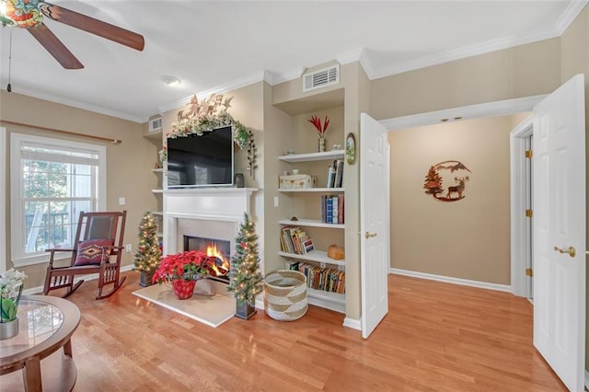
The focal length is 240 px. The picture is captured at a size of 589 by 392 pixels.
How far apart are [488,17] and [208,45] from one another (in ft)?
7.39

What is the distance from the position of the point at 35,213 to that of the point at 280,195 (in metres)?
3.24

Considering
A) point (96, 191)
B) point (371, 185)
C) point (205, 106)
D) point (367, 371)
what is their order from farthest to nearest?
point (96, 191), point (205, 106), point (371, 185), point (367, 371)

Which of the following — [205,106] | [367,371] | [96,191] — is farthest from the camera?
[96,191]

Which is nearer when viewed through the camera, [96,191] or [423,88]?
[423,88]

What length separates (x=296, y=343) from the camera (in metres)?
2.04

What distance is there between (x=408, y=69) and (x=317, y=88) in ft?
2.98

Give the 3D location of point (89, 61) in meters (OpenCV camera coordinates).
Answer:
(-2.02, -1.33, 2.37)

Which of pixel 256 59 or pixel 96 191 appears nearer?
pixel 256 59

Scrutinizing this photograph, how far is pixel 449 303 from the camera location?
9.17 feet

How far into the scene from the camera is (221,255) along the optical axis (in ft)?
10.4

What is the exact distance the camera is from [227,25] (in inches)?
74.6

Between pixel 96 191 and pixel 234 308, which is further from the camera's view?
pixel 96 191

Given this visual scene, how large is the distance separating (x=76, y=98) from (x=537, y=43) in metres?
5.17

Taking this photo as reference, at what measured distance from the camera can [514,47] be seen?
202 cm

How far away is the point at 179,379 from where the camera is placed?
5.42 feet

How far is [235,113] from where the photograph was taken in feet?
9.49

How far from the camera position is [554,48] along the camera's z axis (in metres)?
1.92

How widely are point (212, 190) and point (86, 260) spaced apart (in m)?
1.85

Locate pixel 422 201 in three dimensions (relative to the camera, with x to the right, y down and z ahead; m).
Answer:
(1.95, 0.09, 3.65)

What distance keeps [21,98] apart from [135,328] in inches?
127

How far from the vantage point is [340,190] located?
8.44 feet

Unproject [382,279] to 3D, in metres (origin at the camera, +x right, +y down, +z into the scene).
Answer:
(0.90, 0.86, 2.47)
